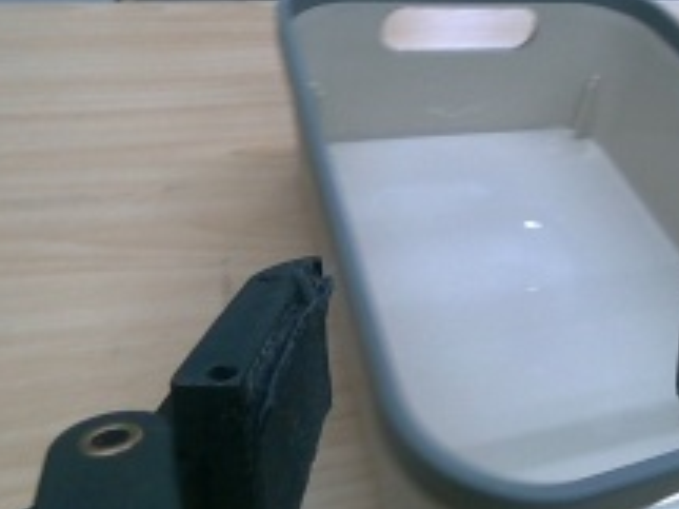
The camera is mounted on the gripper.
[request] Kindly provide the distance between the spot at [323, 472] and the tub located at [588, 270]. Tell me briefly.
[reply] Roughly 6.2 in in a straight line.
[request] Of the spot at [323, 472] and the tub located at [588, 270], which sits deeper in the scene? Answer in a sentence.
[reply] My answer is the tub located at [588, 270].
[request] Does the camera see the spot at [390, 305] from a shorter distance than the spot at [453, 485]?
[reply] No.
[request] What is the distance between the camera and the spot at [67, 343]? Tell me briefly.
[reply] 10.9 in from the camera.
